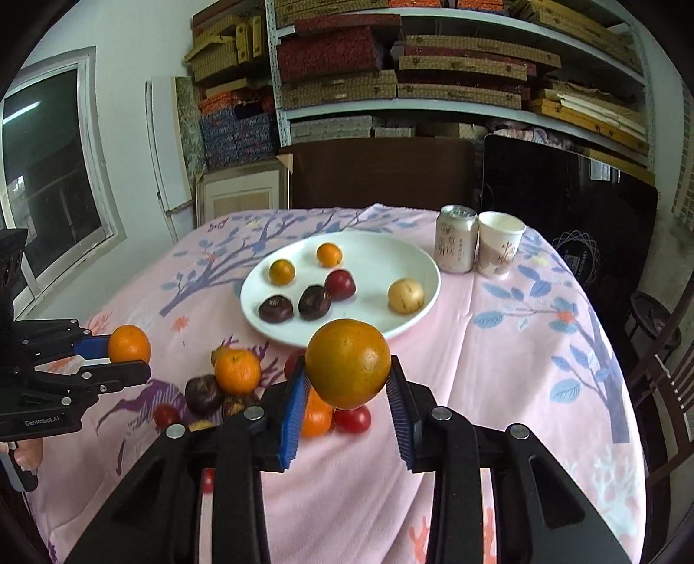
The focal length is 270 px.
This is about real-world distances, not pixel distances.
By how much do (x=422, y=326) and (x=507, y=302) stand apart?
127 millimetres

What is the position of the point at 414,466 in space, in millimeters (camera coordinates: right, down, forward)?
(19, 49, 63)

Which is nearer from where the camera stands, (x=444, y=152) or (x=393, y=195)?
(x=444, y=152)

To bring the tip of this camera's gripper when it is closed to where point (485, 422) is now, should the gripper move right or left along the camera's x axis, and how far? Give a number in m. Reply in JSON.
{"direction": "right", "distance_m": 0.116}

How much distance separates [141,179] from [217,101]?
2.059 ft

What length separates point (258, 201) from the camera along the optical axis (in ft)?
4.006

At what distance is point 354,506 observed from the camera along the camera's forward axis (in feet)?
0.491

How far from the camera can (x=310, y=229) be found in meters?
0.541

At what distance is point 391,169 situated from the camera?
1042 millimetres

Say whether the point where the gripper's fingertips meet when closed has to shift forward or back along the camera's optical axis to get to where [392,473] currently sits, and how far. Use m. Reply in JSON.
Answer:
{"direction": "forward", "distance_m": 0.040}

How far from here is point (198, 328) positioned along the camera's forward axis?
32.4cm

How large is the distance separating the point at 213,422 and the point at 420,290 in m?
0.260

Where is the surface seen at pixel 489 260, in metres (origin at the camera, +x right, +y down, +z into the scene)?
(0.202, -0.050, 0.343)

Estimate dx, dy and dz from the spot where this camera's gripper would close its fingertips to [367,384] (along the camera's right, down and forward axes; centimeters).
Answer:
(0.6, -0.2, -3.0)

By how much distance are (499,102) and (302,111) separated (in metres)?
0.869

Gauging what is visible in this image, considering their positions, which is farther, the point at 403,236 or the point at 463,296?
the point at 403,236

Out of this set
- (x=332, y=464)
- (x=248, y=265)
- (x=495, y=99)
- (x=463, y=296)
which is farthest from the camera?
(x=495, y=99)

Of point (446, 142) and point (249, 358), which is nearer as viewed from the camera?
point (249, 358)

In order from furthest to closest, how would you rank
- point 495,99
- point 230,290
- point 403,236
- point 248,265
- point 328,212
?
point 495,99 > point 328,212 > point 403,236 > point 248,265 > point 230,290

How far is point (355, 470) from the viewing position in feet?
0.574

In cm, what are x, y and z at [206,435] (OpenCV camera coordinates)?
(-4.4, 4.3, 6.6)

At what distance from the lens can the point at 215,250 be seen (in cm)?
52.4

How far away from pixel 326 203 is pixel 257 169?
399mm

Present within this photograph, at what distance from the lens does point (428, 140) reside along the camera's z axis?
93.0 centimetres

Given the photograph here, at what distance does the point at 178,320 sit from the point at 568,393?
0.497 metres

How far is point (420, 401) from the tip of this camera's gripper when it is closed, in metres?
0.052

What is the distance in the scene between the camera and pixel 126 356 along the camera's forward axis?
0.130m
